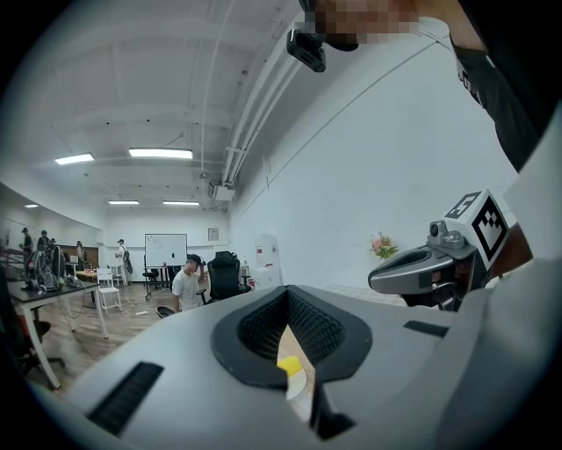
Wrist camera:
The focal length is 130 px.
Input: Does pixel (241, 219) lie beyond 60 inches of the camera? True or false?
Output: true
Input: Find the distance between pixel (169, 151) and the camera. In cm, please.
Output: It's 166.1 centimetres away.
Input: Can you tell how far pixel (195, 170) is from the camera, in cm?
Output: Pixel (195, 170) sits about 317.8 centimetres away.
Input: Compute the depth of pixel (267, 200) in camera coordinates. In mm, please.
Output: Close to 2172 millimetres.
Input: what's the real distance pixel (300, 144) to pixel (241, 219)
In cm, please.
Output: Looks like 274.2 centimetres.
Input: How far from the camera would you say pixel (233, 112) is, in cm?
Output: 198.1 centimetres.
